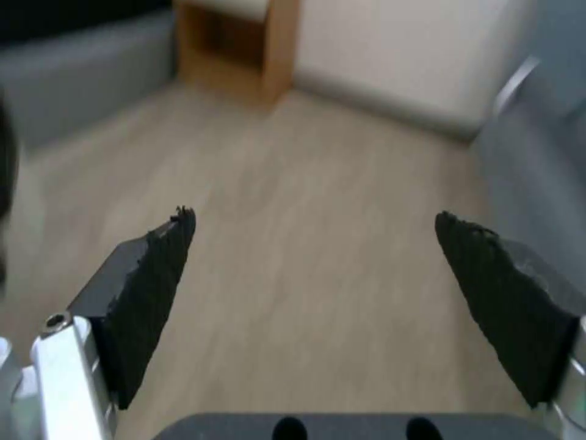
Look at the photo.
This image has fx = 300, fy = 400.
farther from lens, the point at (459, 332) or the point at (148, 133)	the point at (148, 133)
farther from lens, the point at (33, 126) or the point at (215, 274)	the point at (33, 126)
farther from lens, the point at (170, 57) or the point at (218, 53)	the point at (218, 53)
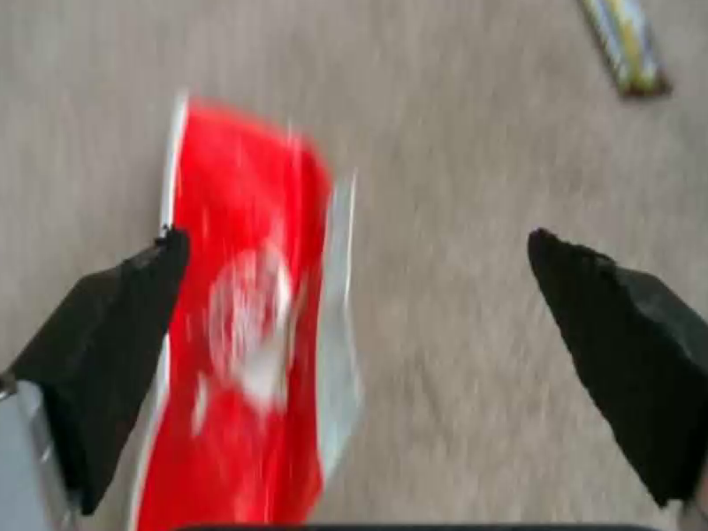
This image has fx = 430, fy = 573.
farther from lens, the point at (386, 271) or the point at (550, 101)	the point at (550, 101)
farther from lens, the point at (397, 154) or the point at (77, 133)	the point at (397, 154)
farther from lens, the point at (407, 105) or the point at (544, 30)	the point at (544, 30)
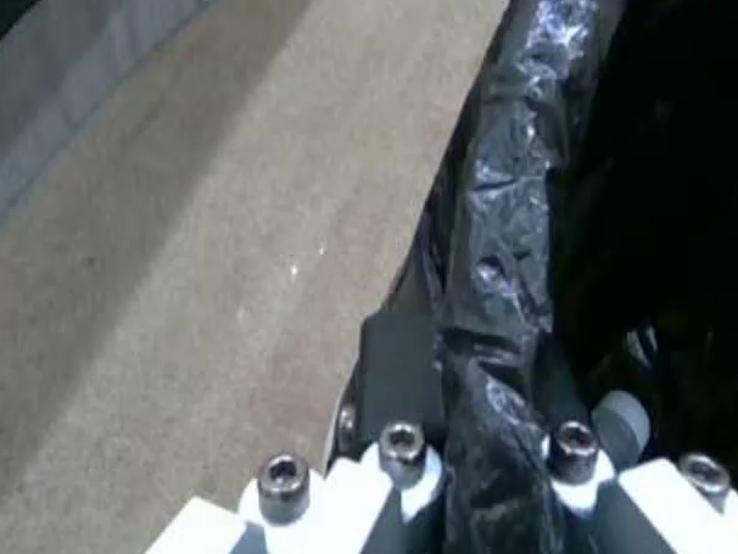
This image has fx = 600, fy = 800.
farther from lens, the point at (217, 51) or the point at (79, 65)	the point at (217, 51)
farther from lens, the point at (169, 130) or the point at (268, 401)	the point at (169, 130)
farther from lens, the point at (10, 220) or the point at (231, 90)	the point at (231, 90)
